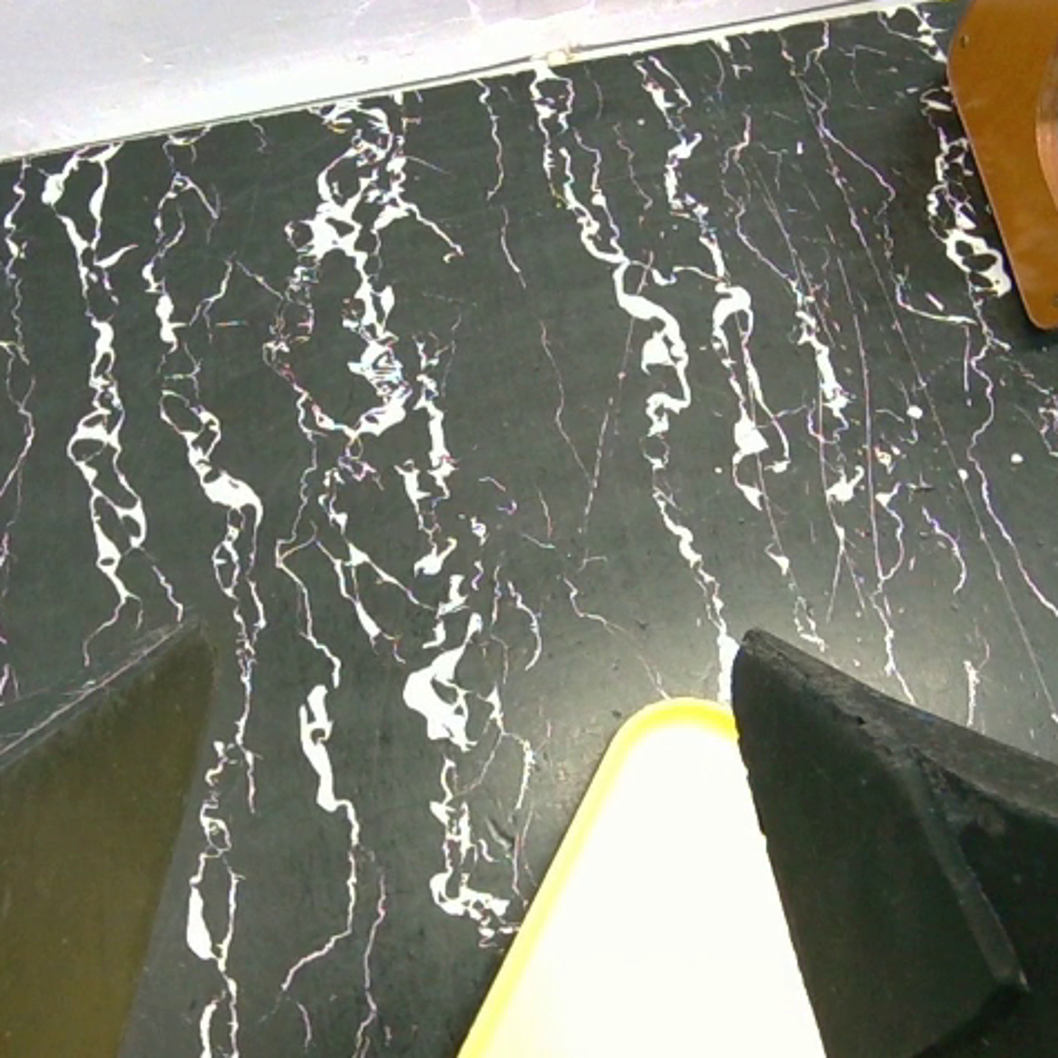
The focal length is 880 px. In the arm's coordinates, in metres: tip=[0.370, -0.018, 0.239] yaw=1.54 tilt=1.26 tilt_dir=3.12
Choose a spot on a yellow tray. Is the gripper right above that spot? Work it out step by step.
Yellow tray: at (651, 956)
Where the gripper would land: (489, 791)
Offset right in the picture: about 0.061 m
Offset up in the picture: about -0.060 m
Picture right, in the arm's axes = (cos(yaw), sin(yaw)) = (cos(1.54), sin(1.54)) = (0.031, 1.000)
Picture up, in the arm's axes = (-sin(yaw), cos(yaw)) = (-1.000, 0.031)
Move = offset right * picture right + offset up * picture up = 0.061 * (0.031, 1.000) + (-0.060) * (-1.000, 0.031) = (0.062, 0.059) m
New position = tip + move = (0.370, -0.018) + (0.062, 0.059) = (0.432, 0.041) m
Distance to move = sqrt(0.062^2 + 0.059^2) = 0.086 m
Lined up (within 0.02 m)? 0.086 >= 0.02, so no
